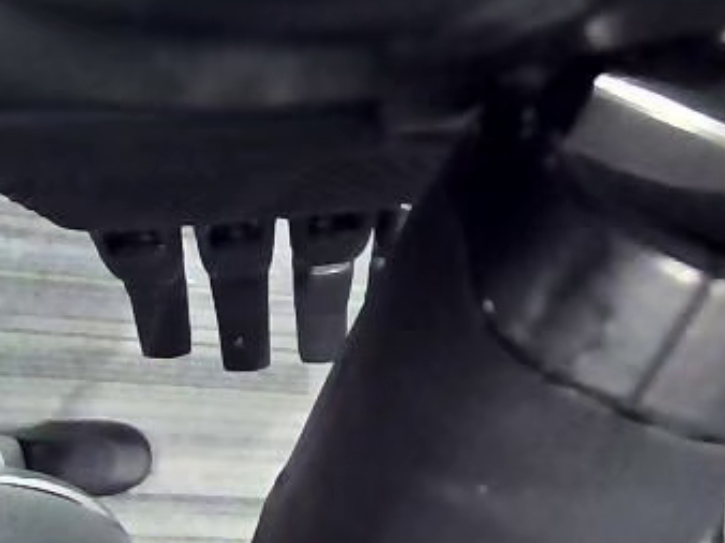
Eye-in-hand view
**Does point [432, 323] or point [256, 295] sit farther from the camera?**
point [256, 295]

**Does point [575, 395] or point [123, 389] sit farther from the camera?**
point [123, 389]

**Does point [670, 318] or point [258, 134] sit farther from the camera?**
point [258, 134]

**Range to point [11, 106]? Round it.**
approx. 6 cm

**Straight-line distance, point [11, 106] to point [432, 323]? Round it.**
approx. 4 cm

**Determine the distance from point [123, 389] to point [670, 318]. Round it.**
approx. 59 cm

